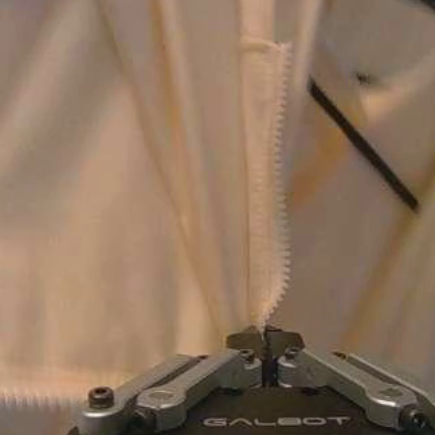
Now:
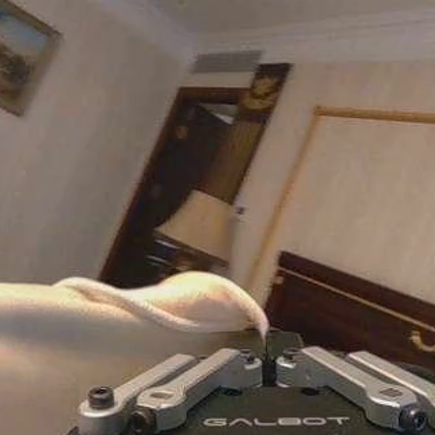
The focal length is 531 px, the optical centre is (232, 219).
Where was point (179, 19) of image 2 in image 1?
out of view
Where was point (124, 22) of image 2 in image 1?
out of view
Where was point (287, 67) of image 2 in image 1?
out of view
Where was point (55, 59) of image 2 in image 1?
out of view
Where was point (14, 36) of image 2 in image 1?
out of view
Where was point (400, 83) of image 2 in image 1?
out of view
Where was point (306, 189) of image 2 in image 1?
out of view
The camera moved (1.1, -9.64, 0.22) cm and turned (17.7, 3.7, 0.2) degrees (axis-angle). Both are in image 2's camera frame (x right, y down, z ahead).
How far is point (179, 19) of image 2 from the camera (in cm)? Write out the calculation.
In image 1: out of view, so can't triangulate
Depth by eye ≈ 389.1 cm
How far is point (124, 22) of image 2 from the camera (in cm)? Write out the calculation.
In image 1: out of view, so can't triangulate
Depth by eye ≈ 378.5 cm
